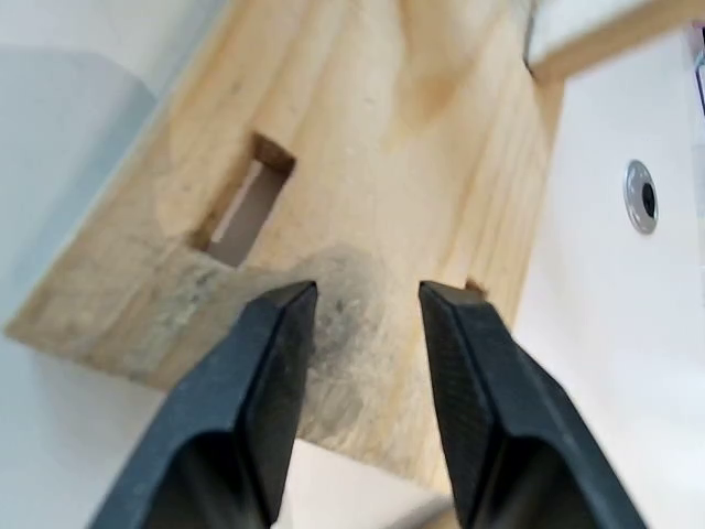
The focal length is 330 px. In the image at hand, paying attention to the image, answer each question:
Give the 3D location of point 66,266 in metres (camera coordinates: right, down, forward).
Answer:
(-0.063, -0.003, 0.073)

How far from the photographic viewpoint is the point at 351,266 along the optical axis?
0.110 meters

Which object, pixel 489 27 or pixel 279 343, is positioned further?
pixel 489 27

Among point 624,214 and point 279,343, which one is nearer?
point 279,343

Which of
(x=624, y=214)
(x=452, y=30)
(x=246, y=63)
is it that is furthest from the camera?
(x=624, y=214)

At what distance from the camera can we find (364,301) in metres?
0.111

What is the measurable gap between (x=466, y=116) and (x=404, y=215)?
0.062 metres

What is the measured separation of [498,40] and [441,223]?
10.8 cm

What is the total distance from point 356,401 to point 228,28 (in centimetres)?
11.7

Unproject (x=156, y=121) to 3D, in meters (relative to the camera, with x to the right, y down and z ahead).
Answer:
(-0.051, -0.041, 0.085)

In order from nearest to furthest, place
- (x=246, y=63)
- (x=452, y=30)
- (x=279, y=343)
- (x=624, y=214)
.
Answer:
1. (x=279, y=343)
2. (x=246, y=63)
3. (x=452, y=30)
4. (x=624, y=214)

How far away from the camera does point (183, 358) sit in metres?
0.082

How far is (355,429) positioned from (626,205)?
31.2cm

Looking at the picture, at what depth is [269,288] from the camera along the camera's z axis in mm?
94

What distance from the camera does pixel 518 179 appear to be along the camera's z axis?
0.166 metres

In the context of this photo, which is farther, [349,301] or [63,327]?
[349,301]

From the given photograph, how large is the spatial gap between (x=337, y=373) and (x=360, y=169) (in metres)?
0.068

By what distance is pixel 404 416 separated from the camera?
0.378 feet

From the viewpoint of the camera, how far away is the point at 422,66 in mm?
134

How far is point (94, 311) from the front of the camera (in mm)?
75

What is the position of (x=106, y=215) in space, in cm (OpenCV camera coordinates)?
(-5.7, -1.5, 7.6)

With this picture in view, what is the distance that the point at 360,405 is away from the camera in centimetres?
10.8

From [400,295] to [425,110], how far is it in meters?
0.075
